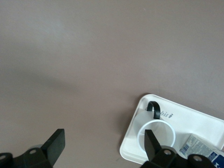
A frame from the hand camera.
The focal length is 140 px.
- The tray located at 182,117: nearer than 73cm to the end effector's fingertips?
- yes
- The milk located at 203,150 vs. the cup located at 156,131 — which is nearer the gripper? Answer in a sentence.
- Of the cup located at 156,131 and the milk located at 203,150, the fingertips are closer to the cup.
